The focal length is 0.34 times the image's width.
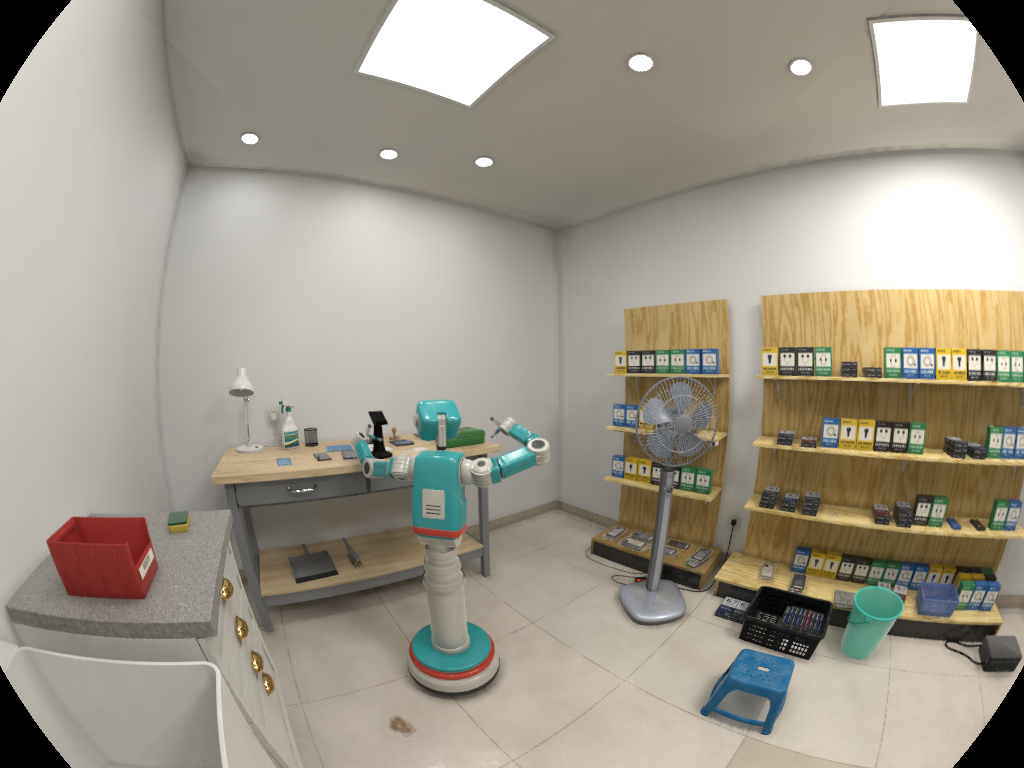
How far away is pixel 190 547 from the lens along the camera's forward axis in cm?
55.1

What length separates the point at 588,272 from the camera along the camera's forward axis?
2812 millimetres

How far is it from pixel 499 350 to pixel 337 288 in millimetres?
1298

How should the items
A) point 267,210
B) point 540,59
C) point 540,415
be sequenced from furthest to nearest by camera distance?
point 540,415 → point 267,210 → point 540,59

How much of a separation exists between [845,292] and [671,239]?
1.264 m

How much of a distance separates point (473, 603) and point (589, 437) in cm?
164.3

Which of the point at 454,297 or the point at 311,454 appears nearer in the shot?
the point at 311,454

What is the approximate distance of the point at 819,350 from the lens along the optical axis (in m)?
1.299

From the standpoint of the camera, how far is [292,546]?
170.6 cm

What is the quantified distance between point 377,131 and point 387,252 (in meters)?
0.838

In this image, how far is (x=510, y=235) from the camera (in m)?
2.758

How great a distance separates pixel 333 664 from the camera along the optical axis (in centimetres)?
108.3

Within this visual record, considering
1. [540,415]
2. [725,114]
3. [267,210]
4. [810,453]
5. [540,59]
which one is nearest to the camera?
[540,59]

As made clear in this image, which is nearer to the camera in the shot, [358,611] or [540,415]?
[358,611]

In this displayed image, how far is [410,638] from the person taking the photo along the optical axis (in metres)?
1.366

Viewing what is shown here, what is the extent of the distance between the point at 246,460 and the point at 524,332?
2.217 m

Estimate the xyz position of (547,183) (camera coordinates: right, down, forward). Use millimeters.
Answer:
(245, -1385, 2156)

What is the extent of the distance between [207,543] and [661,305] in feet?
8.527

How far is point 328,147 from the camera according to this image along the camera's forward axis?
1.508 meters

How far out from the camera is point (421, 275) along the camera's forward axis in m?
2.297

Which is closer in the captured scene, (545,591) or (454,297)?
(545,591)

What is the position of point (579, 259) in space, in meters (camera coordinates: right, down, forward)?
(0.584, -1.077, 2.881)

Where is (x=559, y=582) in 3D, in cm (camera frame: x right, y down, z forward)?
(29.3, 122.5, 192.6)
